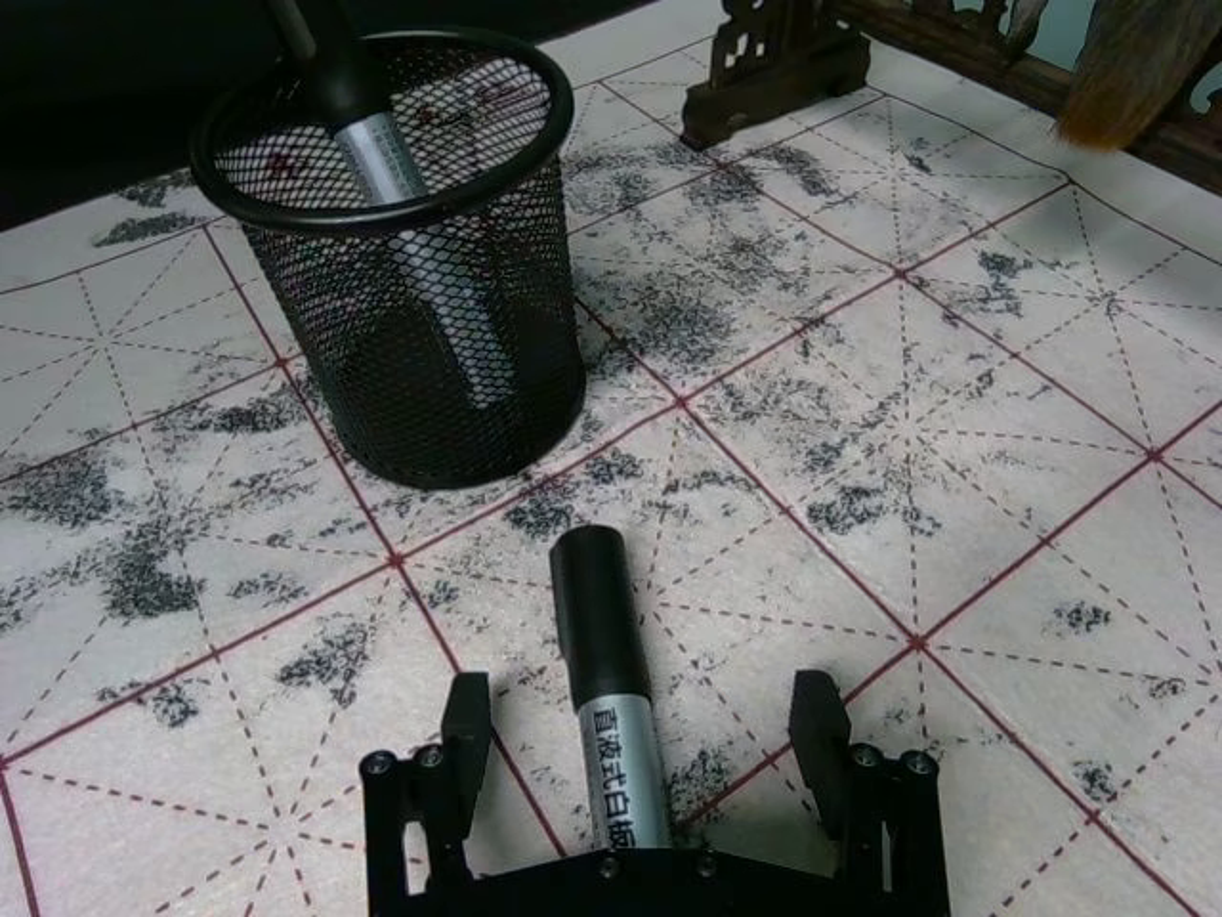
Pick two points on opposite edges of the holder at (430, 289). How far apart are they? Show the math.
Physical size ≈ 7.5 cm
Opposite edges: (261, 267), (568, 254)
Size in pixels = √((568 − 261)² + (267 − 254)²) = 307 px
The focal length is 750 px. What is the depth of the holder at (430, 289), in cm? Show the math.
Depth = focal length × physical size ÷ size in pixels = 750 × 7.5 ÷ 307 = 18.3 cm
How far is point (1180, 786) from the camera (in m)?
0.17
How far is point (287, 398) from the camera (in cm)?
25.2
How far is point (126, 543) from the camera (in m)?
0.22
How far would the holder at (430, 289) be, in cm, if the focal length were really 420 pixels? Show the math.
Depth = focal length × physical size ÷ size in pixels = 420 × 7.5 ÷ 307 = 10.3 cm
